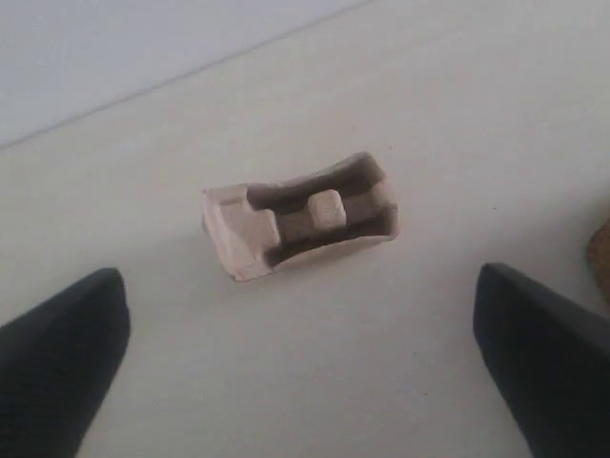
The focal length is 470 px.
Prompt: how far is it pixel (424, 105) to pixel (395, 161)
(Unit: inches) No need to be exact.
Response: 2 inches

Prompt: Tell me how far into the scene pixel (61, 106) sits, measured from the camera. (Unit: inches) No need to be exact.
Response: 15 inches

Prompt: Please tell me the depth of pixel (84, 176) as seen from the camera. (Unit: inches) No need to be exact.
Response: 15 inches

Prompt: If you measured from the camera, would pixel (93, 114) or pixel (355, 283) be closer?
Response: pixel (355, 283)

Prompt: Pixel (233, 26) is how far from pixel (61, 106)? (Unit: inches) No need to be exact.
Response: 6 inches

